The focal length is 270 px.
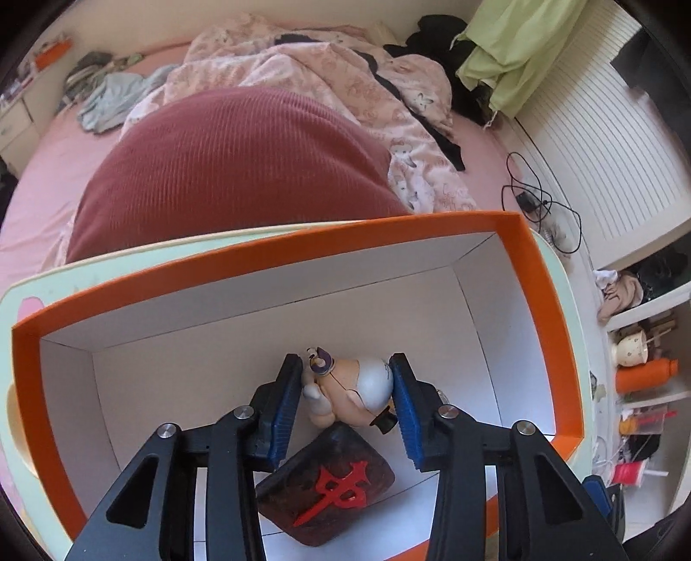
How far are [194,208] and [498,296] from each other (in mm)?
180

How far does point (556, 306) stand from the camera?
95mm

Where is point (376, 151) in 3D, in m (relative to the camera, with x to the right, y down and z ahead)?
(0.032, -0.149, 0.249)

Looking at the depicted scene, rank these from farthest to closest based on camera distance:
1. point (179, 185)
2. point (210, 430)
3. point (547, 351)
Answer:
point (179, 185) > point (547, 351) > point (210, 430)

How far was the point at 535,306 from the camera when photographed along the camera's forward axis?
107 millimetres

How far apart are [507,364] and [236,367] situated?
14.4cm

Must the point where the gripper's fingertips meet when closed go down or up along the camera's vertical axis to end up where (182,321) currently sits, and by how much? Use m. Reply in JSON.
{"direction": "up", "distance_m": 0.022}

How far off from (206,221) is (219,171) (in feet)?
0.109

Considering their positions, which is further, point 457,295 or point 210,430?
point 457,295

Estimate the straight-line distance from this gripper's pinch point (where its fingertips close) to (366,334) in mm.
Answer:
18

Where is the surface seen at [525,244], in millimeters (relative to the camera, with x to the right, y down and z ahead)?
(86, -24, 106)

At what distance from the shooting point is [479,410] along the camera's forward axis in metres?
0.136

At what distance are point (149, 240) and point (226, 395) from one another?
0.102m

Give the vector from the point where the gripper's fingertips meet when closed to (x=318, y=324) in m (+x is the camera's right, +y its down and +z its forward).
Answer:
(-0.013, -0.020, 0.003)

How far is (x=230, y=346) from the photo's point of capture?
12.0 centimetres

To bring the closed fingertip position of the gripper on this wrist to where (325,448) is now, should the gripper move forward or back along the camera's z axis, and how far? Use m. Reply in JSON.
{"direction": "back", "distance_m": 0.030}

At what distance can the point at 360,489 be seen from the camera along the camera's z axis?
0.096 metres

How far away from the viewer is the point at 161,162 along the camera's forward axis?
0.131m

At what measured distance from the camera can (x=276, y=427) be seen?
75 millimetres

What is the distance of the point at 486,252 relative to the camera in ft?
0.428

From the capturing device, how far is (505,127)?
674mm

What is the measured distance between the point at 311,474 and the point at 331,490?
0.012 meters

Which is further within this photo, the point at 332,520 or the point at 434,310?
the point at 434,310

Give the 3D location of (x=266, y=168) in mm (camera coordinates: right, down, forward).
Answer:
(-49, -78, 147)

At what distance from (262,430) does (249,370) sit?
50 mm

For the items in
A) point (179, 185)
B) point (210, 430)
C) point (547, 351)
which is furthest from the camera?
point (179, 185)
